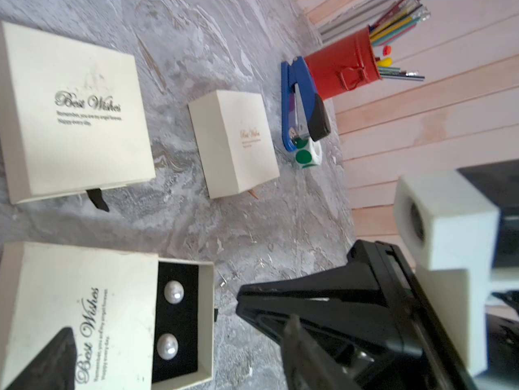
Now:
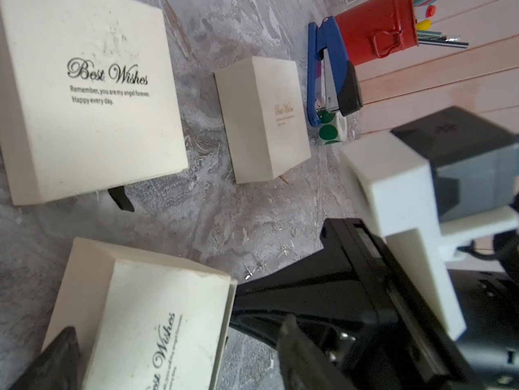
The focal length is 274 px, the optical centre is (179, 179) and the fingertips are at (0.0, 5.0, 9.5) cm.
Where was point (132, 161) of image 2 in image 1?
[106, 169]
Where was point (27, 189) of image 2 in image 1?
[21, 188]
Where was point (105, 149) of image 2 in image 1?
[84, 158]
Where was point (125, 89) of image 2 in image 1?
[101, 114]
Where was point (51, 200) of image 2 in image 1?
[39, 197]
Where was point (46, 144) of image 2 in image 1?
[36, 153]
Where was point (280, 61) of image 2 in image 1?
[245, 94]
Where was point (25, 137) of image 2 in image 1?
[21, 146]
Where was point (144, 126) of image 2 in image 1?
[117, 142]
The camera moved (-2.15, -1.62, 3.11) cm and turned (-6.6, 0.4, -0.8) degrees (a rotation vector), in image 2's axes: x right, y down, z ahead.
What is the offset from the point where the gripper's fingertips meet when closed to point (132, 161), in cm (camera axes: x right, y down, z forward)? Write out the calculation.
In image 1: (106, 169)
Lens distortion: small
Corrected for the turn = (106, 169) rotated by (6.6, -0.4, 0.8) degrees = (103, 136)
Disparity in x = 103 - 132 = -29 px
Pixels from centre = 103 - 179 = -76 px
Depth = (focal length · move right - pixels from centre · move ahead) / disparity = (274 · (-2.15) - (-76) · 3.11) / (-29) = (-589.1 - (-236.36)) / (-29) = -352.74 / (-29) = 12.2 cm
Right of the camera = (x - centre x) · depth / focal length = (132 - 179) · 12.2 / 274 = -2.1 cm
Down from the camera = (y - centre y) · depth / focal length = (161 - 179) · 12.2 / 274 = -0.8 cm
Offset = (right, down, depth) - fingertips = (-2.1, -0.8, 12.2) - (0.0, 5.0, 9.5) = (-2.1, -5.8, 2.7) cm
If I closed now, would that point be between the fingertips? no
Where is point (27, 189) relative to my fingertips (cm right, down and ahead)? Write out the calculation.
In image 1: (21, 188)
Lens distortion: small
Corrected for the turn = (21, 188) rotated by (6.6, -0.4, 0.8) degrees = (18, 154)
Disparity in y = 154 - 189 = -35 px
Pixels from centre = 154 - 179 = -25 px
Depth = (focal length · move down - pixels from centre · move ahead) / disparity = (274 · (-1.62) - (-25) · 3.11) / (-35) = (-443.88 - (-77.75)) / (-35) = -366.13 / (-35) = 10.5 cm
Right of the camera = (x - centre x) · depth / focal length = (27 - 179) · 10.5 / 274 = -5.8 cm
Down from the camera = (y - centre y) · depth / focal length = (189 - 179) · 10.5 / 274 = 0.4 cm
Offset = (right, down, depth) - fingertips = (-5.8, 0.4, 10.5) - (0.0, 5.0, 9.5) = (-5.8, -4.6, 1.0) cm
If I closed now, would that point be between the fingertips? no
